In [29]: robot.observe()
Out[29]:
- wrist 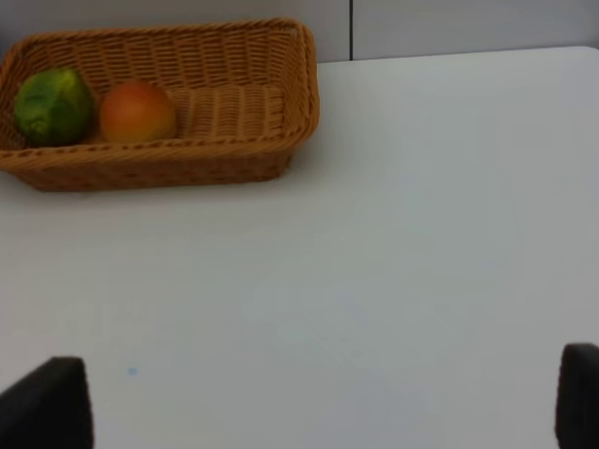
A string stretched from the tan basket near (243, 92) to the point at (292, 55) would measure 7 cm.
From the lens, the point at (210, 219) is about 52 cm away.
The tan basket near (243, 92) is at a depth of 63 cm.
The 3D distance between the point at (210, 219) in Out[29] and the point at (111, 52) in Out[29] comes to 22 cm.
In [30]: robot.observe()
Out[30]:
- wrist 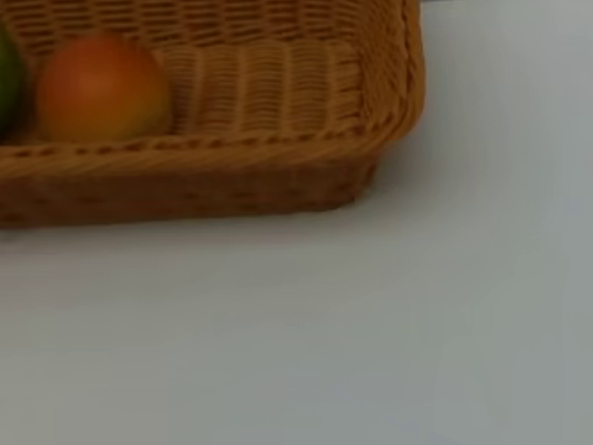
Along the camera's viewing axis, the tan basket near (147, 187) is 52 cm out.
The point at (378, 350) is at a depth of 48 cm.
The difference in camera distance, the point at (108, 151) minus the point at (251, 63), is -13 cm.
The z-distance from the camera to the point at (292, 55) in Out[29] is 60 cm.
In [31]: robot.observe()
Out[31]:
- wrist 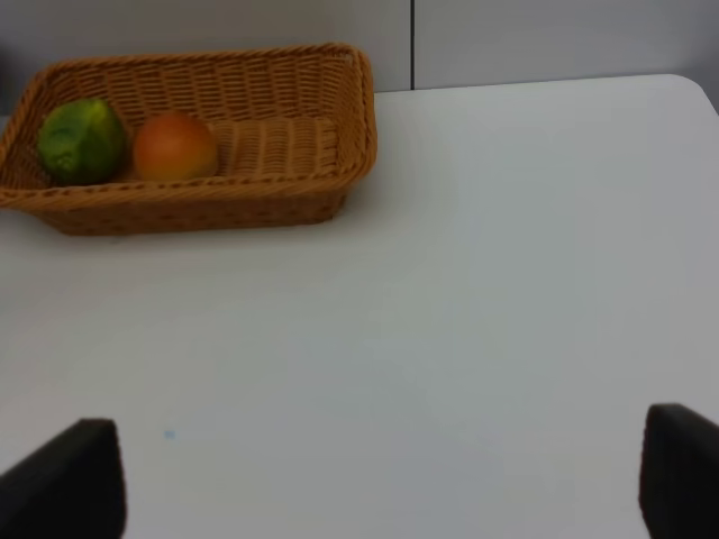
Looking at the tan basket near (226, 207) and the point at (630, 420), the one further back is the tan basket near (226, 207).
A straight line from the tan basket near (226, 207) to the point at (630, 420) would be 31 cm long.
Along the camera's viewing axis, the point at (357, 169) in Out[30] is 51 cm out.
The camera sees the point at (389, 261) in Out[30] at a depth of 52 cm.
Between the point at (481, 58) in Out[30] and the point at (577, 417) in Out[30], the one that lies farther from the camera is the point at (481, 58) in Out[30].
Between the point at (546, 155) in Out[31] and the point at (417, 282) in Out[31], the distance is 18 cm.
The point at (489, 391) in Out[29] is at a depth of 39 cm.
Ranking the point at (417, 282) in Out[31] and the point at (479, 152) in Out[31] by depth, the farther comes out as the point at (479, 152) in Out[31].
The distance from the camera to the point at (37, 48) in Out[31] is 62 cm.
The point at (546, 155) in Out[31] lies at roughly 59 cm from the camera.
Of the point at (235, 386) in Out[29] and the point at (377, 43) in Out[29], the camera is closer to the point at (235, 386) in Out[29].
